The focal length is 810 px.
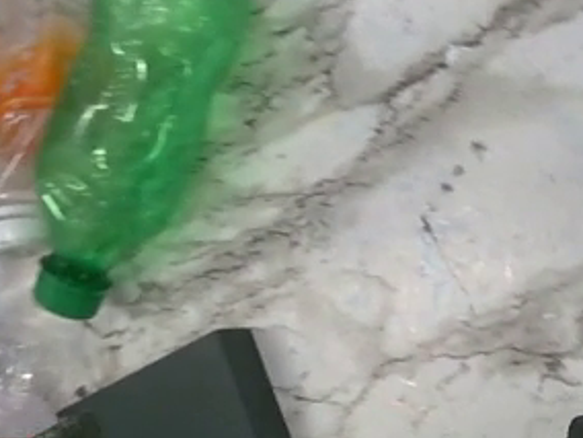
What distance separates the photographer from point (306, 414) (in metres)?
0.33

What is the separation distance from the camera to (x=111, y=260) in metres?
0.36

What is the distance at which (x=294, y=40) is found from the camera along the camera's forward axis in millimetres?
352

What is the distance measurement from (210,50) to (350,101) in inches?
2.29

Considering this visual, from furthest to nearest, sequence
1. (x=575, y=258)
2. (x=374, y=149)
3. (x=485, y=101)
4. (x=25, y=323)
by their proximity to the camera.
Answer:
(x=25, y=323) > (x=374, y=149) > (x=485, y=101) > (x=575, y=258)

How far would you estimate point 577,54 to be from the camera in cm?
29.1

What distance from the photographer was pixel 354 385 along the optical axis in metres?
0.32

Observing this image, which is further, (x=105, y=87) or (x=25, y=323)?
(x=25, y=323)

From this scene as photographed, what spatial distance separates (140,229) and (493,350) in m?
0.16

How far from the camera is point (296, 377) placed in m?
0.34

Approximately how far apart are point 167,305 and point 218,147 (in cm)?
7.5

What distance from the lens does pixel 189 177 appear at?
361 millimetres

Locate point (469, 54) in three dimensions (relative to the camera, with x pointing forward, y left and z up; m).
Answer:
(0.312, -0.068, 0.062)

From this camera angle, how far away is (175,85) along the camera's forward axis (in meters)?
0.33

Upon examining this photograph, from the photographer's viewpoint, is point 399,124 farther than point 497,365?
Yes

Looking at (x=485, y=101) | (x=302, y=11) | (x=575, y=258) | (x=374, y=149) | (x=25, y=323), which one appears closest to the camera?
(x=575, y=258)

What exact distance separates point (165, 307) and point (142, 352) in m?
0.03

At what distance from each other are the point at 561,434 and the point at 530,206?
0.277 ft

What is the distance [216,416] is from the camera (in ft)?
1.06

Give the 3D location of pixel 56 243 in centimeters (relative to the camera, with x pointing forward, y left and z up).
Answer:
(35.4, 9.9, -1.1)

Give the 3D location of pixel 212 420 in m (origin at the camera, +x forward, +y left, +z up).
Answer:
(0.326, 0.032, -0.082)

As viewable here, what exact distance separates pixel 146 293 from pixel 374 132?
0.13 m
